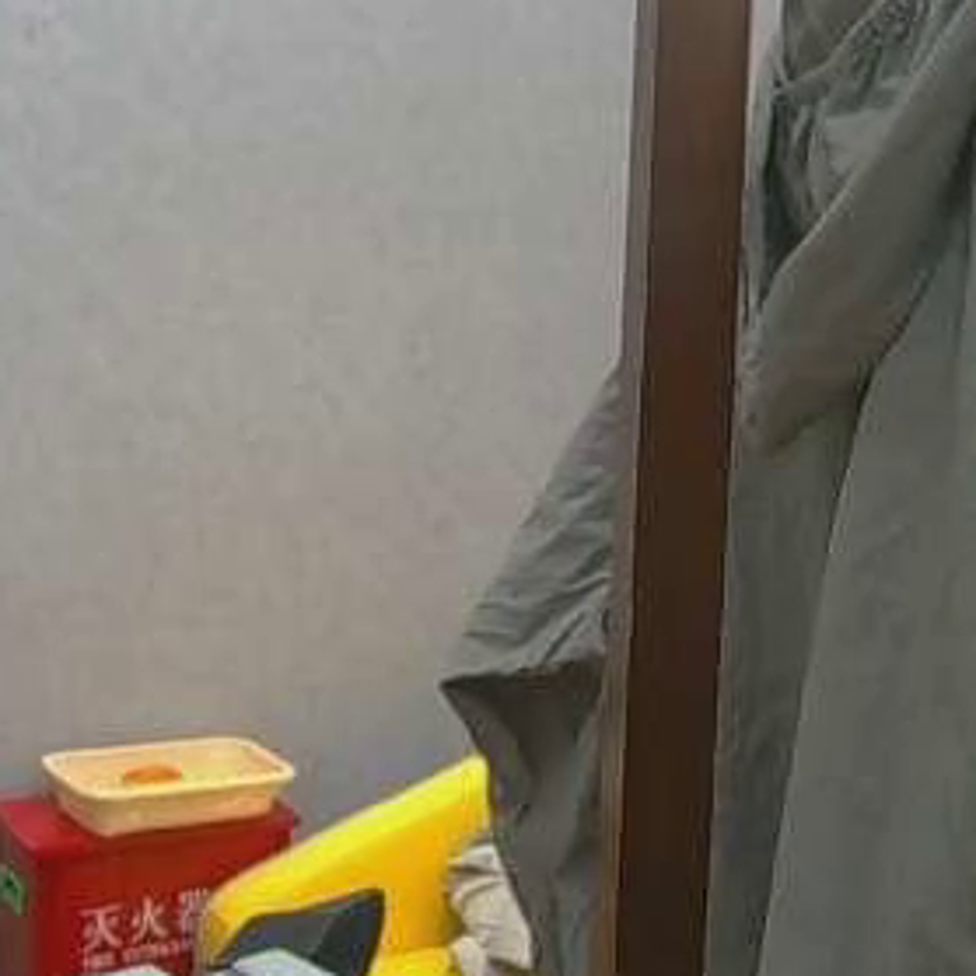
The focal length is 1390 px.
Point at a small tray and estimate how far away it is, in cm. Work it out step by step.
Pixel: (169, 778)
Opposite edges: (54, 797), (291, 772)
Apparent size = sqrt((291 - 54)**2 + (797 - 772)**2) = 238 px
Real size ~ 29.5 cm
Depth = focal length * real size / apparent size = 1390 * 29.5 / 238 = 172.3 cm
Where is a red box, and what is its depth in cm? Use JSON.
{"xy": [141, 876], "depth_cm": 173.2}
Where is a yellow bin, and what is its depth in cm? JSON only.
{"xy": [421, 841], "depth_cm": 187.3}
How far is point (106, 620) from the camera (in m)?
1.914
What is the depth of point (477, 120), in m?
2.155
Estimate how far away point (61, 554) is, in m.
1.868
